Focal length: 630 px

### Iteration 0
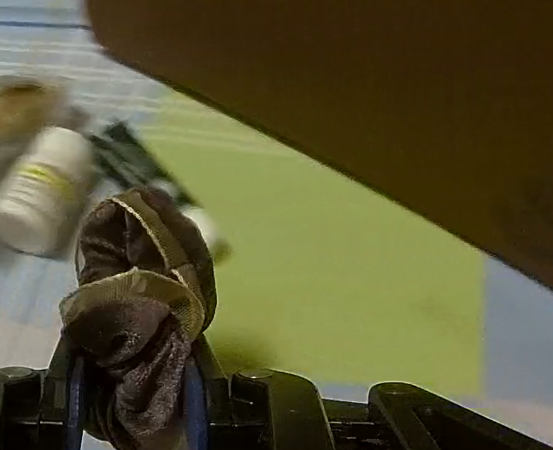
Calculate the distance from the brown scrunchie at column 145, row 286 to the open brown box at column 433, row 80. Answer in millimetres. 126 millimetres
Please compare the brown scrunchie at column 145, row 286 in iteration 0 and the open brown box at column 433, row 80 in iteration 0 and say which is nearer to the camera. the brown scrunchie

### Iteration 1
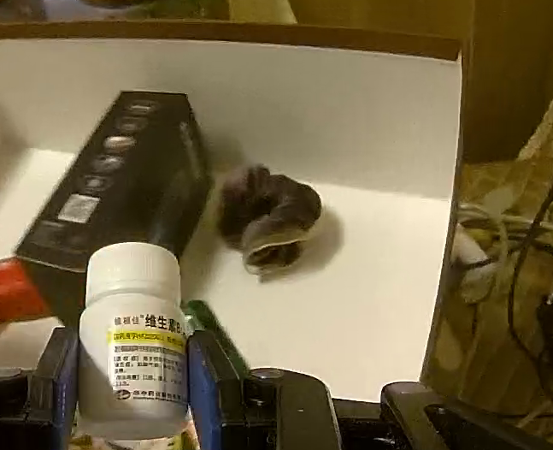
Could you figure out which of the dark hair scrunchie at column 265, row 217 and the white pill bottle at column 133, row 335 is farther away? the dark hair scrunchie
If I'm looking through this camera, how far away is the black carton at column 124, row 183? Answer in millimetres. 307 millimetres
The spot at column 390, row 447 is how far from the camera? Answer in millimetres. 88 millimetres

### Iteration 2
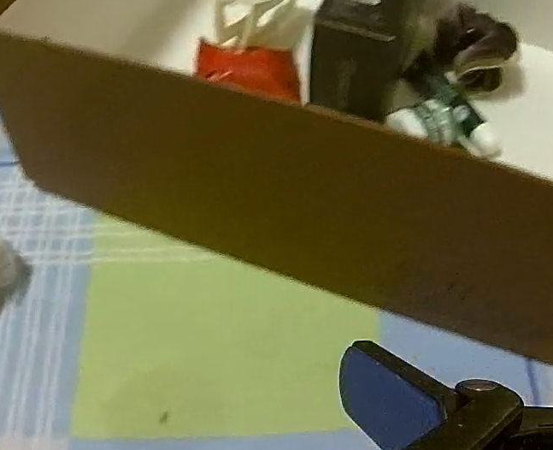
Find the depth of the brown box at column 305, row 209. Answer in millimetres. 270 millimetres
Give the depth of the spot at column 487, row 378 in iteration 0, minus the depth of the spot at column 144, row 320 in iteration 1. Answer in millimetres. 80 millimetres

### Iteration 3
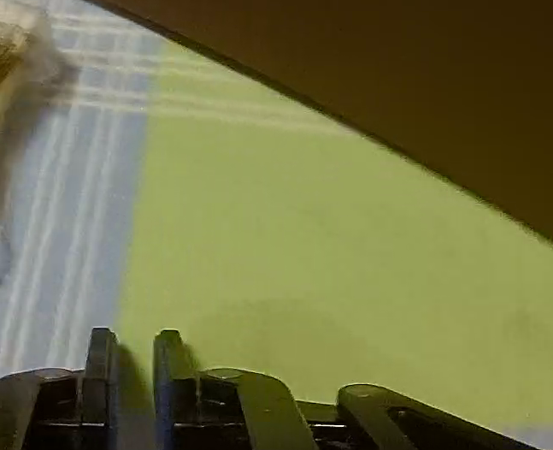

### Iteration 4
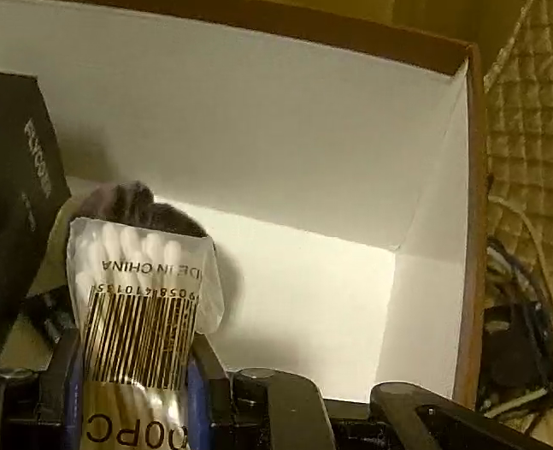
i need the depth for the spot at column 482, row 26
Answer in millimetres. 763 millimetres
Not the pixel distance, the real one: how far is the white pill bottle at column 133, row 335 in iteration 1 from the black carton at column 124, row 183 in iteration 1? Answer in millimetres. 192 millimetres

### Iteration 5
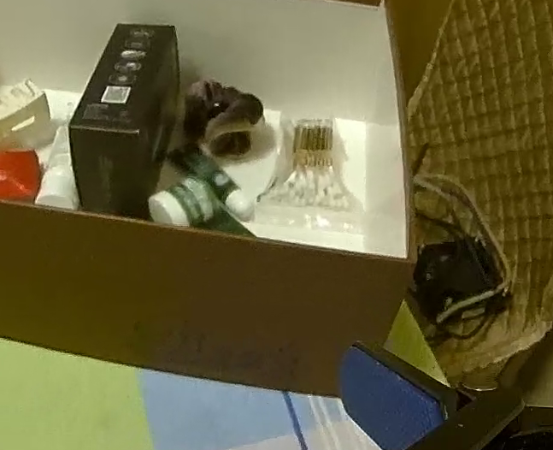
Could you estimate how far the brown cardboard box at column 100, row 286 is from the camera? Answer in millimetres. 286 millimetres
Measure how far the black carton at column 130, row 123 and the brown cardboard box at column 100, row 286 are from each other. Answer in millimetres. 111 millimetres
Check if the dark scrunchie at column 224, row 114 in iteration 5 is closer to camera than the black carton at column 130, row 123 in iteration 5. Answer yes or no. no
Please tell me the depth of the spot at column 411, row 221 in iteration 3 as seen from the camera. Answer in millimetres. 200 millimetres
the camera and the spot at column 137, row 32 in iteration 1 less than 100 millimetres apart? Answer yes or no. no
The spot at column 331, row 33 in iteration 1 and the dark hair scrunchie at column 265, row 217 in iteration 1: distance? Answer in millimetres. 101 millimetres
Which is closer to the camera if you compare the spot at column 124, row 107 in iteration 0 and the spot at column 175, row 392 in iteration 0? the spot at column 175, row 392 in iteration 0
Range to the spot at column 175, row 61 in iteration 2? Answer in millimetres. 411 millimetres
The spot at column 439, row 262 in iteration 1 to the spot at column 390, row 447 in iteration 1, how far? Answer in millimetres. 270 millimetres
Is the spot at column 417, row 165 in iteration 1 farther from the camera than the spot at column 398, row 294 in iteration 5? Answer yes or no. yes
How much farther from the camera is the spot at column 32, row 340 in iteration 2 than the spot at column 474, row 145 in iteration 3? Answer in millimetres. 105 millimetres
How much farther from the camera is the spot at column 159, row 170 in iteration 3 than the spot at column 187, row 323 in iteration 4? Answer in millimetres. 63 millimetres
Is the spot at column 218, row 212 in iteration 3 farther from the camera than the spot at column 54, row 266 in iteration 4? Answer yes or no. no
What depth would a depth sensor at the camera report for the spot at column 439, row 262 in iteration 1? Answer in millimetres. 348 millimetres
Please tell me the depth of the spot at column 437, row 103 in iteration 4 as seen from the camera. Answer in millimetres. 202 millimetres
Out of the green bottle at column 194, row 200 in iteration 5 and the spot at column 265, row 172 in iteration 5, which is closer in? the green bottle at column 194, row 200 in iteration 5
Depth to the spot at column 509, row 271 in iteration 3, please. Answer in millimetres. 198 millimetres
